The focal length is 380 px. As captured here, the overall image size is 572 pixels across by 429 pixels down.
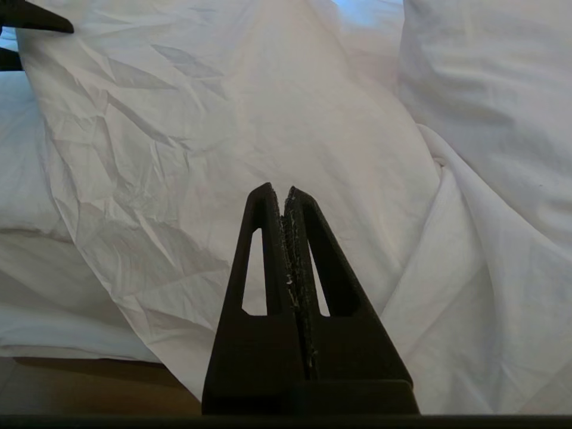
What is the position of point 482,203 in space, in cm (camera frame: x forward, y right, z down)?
(26.9, 13.1, -0.7)

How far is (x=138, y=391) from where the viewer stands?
750 mm

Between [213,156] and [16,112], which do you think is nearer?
[213,156]

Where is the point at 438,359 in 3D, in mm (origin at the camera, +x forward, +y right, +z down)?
(269, 103, 99)

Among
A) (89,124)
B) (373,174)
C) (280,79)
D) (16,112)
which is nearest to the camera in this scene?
(373,174)

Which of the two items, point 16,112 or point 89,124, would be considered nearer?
point 89,124

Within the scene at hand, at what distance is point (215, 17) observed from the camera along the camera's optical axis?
362 millimetres

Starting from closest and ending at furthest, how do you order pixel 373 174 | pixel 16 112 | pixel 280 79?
pixel 373 174, pixel 280 79, pixel 16 112

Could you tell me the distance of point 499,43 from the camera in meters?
0.295

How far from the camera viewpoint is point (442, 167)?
0.297 metres

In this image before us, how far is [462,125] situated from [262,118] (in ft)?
0.494

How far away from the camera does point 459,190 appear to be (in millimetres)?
284

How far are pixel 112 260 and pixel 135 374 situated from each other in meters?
0.550

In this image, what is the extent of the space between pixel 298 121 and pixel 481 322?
188 millimetres

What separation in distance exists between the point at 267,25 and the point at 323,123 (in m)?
0.116

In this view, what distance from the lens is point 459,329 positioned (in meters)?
0.266

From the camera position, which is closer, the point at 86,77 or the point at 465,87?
the point at 465,87

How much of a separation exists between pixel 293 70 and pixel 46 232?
294 millimetres

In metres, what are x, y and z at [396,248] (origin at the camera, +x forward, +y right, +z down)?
(0.276, 0.076, 0.024)

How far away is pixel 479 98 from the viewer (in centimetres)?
28.9

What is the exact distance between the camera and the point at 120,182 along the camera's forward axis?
0.327 m

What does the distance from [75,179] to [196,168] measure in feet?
0.415

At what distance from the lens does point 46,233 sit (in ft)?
1.250
